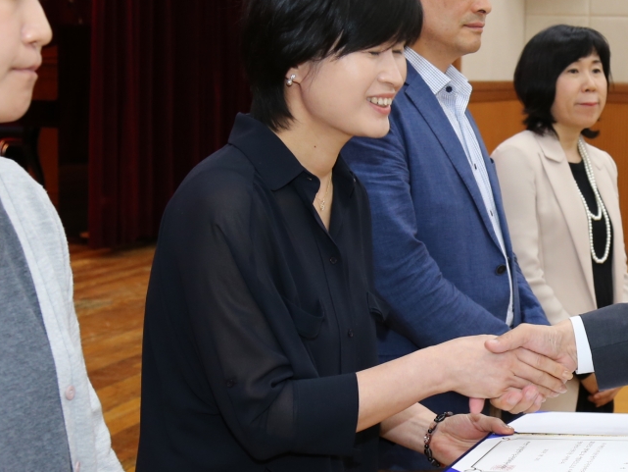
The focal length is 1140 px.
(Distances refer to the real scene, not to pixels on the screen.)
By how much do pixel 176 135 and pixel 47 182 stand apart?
962 mm

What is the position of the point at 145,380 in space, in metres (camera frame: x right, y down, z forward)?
(-0.24, 0.21, 1.71)

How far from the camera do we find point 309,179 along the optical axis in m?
1.73

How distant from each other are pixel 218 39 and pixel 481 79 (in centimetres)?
247

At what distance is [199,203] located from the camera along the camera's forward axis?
163 cm

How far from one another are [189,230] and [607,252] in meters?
1.72

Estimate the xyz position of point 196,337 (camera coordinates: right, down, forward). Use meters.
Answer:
(-0.16, 0.14, 1.61)

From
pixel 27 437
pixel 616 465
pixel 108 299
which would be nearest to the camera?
pixel 27 437

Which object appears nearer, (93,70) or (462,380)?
(462,380)

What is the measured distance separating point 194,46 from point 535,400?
273 inches

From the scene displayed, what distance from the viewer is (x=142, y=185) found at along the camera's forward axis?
8.28 m

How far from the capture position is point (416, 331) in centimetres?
217

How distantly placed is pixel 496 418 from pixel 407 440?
0.64 ft

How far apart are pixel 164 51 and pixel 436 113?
6.28 m

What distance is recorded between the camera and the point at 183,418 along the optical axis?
1655mm

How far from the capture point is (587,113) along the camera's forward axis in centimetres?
303

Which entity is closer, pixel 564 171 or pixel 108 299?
pixel 564 171

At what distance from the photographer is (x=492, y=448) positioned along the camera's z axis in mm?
1692

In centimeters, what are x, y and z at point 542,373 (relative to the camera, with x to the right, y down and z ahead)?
(40, 24, 199)

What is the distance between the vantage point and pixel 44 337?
4.14 feet

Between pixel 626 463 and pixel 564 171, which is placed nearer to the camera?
pixel 626 463

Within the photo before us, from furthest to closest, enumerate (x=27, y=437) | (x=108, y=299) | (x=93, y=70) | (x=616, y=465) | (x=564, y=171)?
1. (x=93, y=70)
2. (x=108, y=299)
3. (x=564, y=171)
4. (x=616, y=465)
5. (x=27, y=437)

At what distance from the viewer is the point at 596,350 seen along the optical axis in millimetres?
2024
